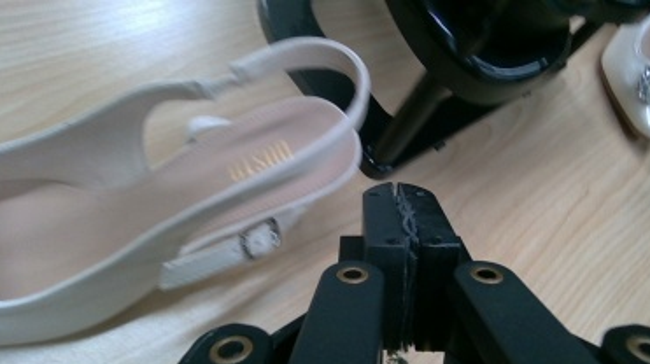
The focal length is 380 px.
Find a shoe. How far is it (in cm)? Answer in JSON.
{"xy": [111, 230], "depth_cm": 17.7}
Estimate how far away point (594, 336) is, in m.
0.266
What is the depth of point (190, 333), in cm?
18.3
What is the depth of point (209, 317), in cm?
18.9
